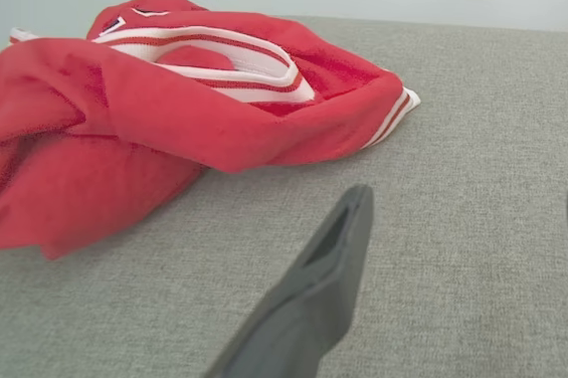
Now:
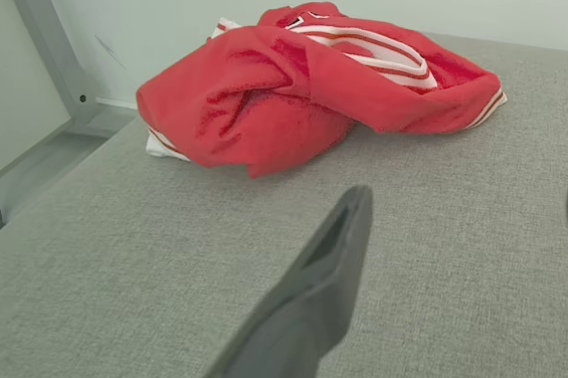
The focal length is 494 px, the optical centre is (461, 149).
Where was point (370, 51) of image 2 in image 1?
[224, 57]
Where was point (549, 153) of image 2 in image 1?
[475, 171]
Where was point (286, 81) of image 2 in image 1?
[77, 118]
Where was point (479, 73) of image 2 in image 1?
[374, 74]
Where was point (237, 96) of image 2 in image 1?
[4, 147]
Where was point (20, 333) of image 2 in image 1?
out of view
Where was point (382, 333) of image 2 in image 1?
out of view
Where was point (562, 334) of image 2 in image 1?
out of view
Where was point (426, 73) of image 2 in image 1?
[296, 82]
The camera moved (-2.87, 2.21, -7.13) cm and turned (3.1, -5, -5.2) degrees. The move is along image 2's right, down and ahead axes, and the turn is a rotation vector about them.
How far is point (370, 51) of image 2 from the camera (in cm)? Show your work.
Match in image 1: (224, 57)
Lens distortion: small
Without the rotation = (224, 57) rotated by (-3.1, 5, 5.2) degrees = (284, 69)
Disparity in x = 284 - 370 = -86 px
Pixels from centre = 284 - 461 = -177 px
Depth = (focal length × move right - pixels from centre × move ahead) / disparity = (494 × (-2.87) - (-177) × (-7.13)) / (-86) = (-1417.78 - 1262.01) / (-86) = -2679.79 / (-86) = 31.2 cm
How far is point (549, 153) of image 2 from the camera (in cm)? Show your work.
Match in image 1: (475, 171)
Lens distortion: small
Without the rotation = (475, 171) rotated by (-3.1, 5, 5.2) degrees = (515, 201)
Disparity in y = 201 - 153 = 48 px
Pixels from centre = 201 - 149 = 52 px
Depth = (focal length × move down - pixels from centre × move ahead) / disparity = (494 × 2.21 - 52 × (-7.13)) / 48 = (1091.74 - (-370.76)) / 48 = 1462.5 / 48 = 30.5 cm
